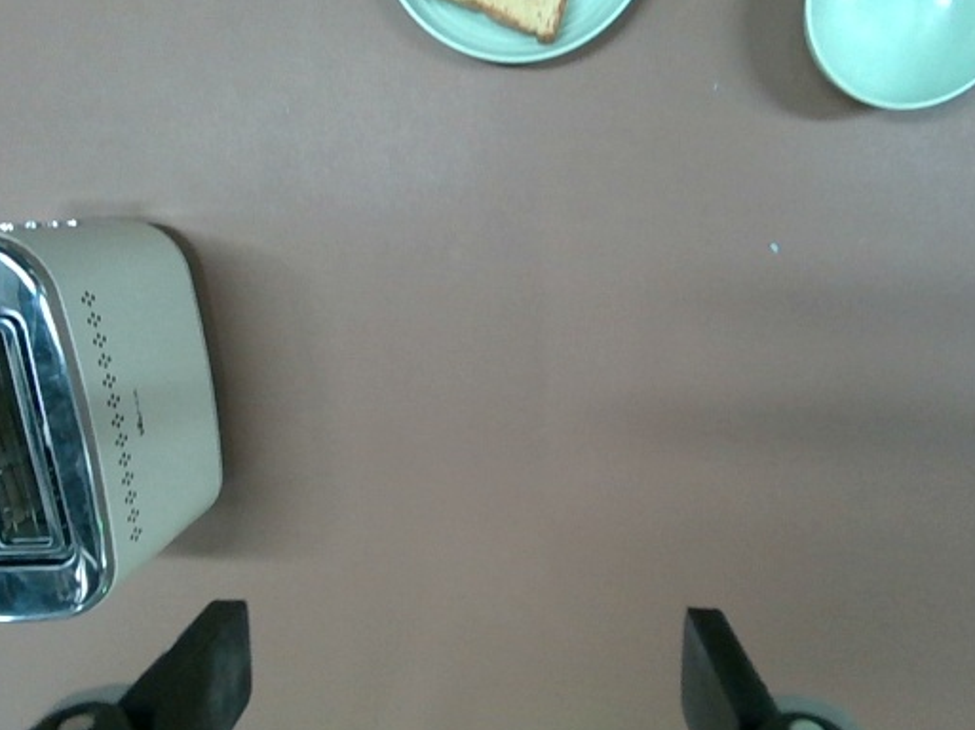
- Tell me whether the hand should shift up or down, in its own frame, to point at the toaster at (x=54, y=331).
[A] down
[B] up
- [B]
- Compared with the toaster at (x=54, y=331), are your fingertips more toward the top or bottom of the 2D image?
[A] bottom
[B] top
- [A]
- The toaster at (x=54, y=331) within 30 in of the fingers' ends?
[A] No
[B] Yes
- [B]
